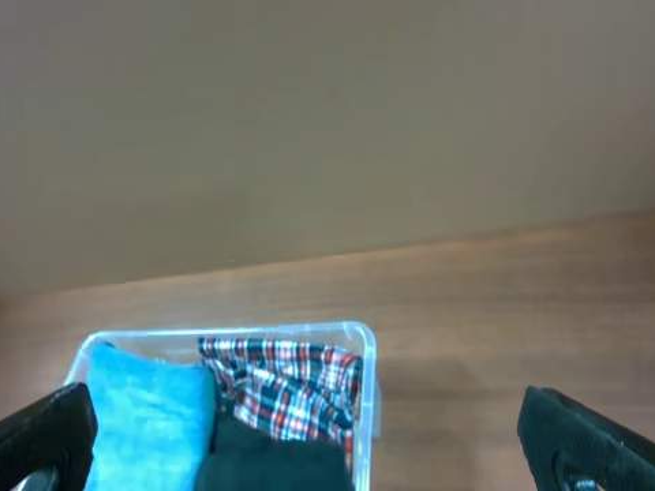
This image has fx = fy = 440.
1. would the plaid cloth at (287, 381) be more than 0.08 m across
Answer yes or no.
Yes.
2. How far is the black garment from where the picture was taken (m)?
It's about 0.394 m away.
